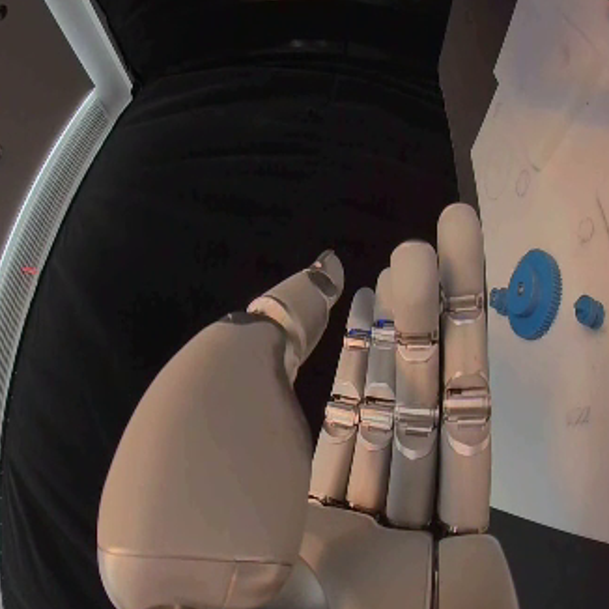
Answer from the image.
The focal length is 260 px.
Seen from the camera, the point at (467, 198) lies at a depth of 333 millimeters.
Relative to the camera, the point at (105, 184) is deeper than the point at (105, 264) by 212 millimeters.
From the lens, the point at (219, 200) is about 868 millimeters away.
